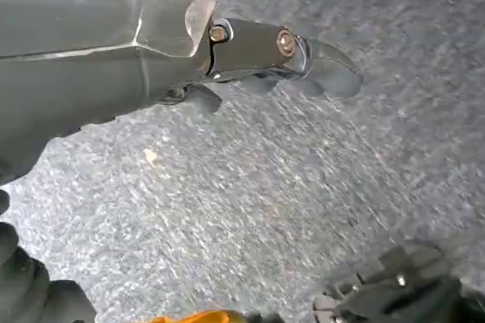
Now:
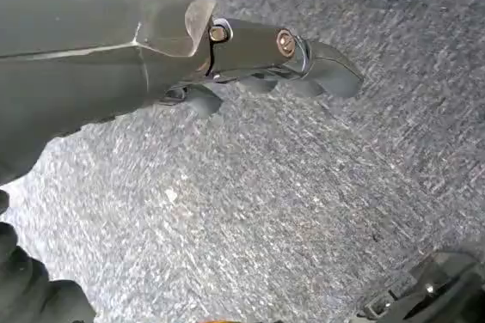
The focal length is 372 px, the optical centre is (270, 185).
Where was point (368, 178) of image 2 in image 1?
[351, 163]
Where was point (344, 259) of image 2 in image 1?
[317, 239]
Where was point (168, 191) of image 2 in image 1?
[148, 150]
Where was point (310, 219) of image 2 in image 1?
[288, 196]
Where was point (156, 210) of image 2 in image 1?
[133, 169]
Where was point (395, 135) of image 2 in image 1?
[384, 124]
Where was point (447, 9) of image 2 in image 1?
[454, 3]
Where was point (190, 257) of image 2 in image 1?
[164, 219]
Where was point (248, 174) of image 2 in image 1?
[232, 144]
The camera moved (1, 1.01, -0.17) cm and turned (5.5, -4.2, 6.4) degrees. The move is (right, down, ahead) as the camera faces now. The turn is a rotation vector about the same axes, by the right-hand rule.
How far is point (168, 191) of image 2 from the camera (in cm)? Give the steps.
Match in image 1: (148, 150)
Lens distortion: small
With the camera's turn undone = (148, 150) rotated by (-5.5, 4.2, -6.4) degrees = (177, 198)
Disparity in x = 177 − 168 = 9 px, too small to triangulate
Estimated depth ≈ 50.9 cm
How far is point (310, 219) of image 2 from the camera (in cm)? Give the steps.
Match in image 1: (288, 196)
Lens distortion: small
With the camera's turn undone = (288, 196) rotated by (-5.5, 4.2, -6.4) degrees = (319, 228)
Disparity in x = 319 − 310 = 9 px, too small to triangulate
Estimated depth ≈ 40.2 cm
